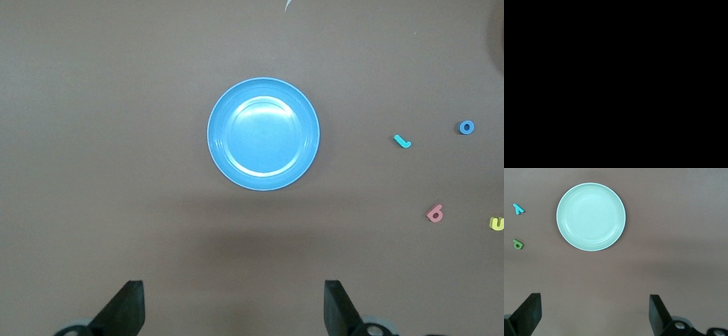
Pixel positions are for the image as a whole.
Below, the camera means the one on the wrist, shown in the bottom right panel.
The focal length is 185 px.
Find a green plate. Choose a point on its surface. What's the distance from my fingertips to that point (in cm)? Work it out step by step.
Where the fingertips would meet: at (597, 298), depth: about 16.4 cm
Green plate: at (590, 217), depth: about 55.0 cm
Forward = object depth - fingertip depth = 55.0 - 16.4 = 38.6 cm
Right of the fingertips: about -4.5 cm
Down from the fingertips: about -10.2 cm
Straight-line distance = sqrt(forward^2 + right^2 + down^2) = sqrt(38.6^2 + (-4.5)^2 + (-10.2)^2) = 40.2 cm
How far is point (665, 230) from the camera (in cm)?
56.4
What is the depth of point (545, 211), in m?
0.55
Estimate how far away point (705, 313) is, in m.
0.62
